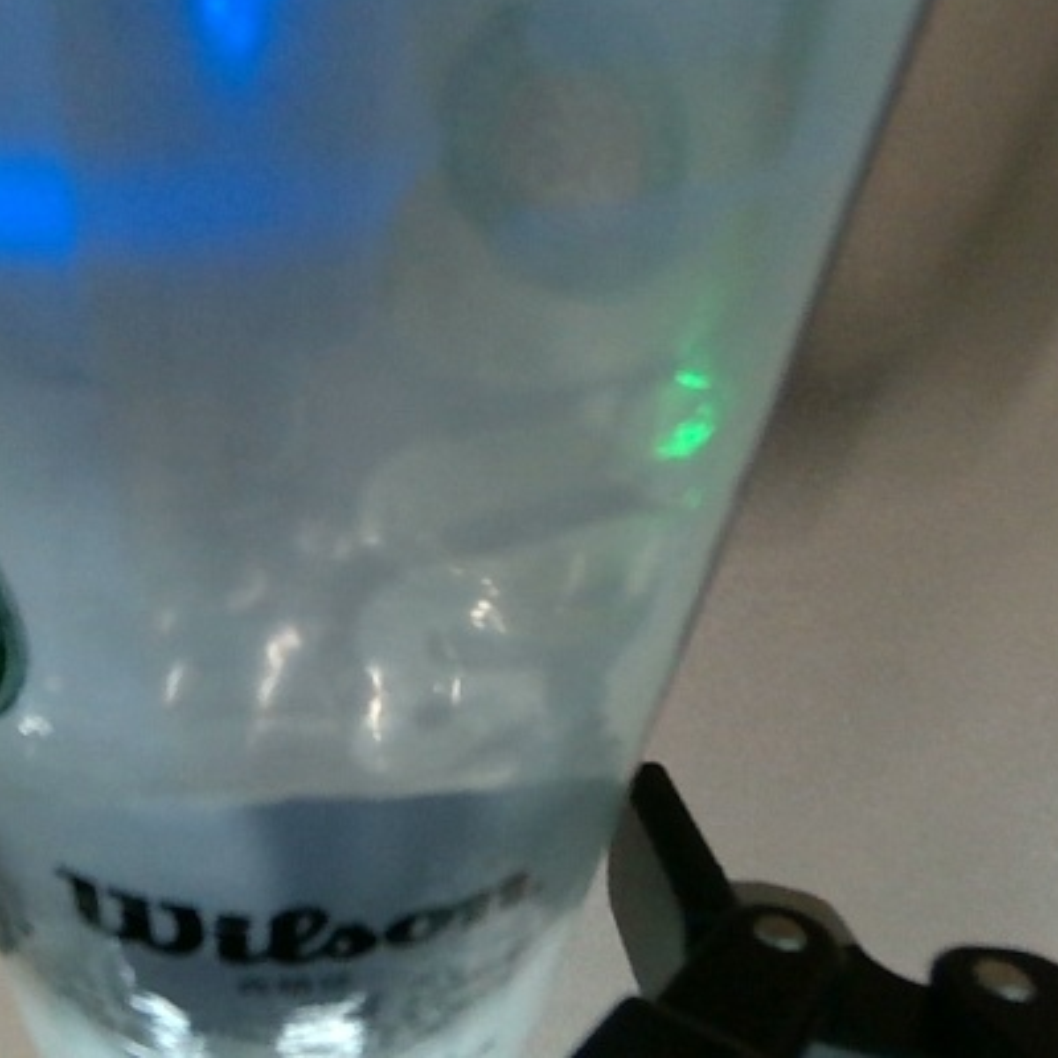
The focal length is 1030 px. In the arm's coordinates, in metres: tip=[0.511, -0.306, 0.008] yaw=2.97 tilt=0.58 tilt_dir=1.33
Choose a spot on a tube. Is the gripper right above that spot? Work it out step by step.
Tube: at (321, 453)
Where the gripper would land: (326, 718)
Offset right in the image ~ 0.012 m
Offset up in the image ~ 0.120 m
Image right, in the arm's axes = (cos(yaw), sin(yaw)) = (cos(2.97), sin(2.97)) = (-0.985, 0.171)
Image up, in the arm's axes = (-sin(yaw), cos(yaw)) = (-0.171, -0.985)
Move = offset right * image right + offset up * image up = 0.012 * (-0.985, 0.171) + 0.120 * (-0.171, -0.985) = (-0.032, -0.116) m
Target = tip + move = (0.511, -0.306) + (-0.032, -0.116) = (0.479, -0.422) m
Distance to move = sqrt((-0.032)**2 + (-0.116)**2) = 0.120 m
Lined up (within 0.02 m)? 0.120 >= 0.02, so no
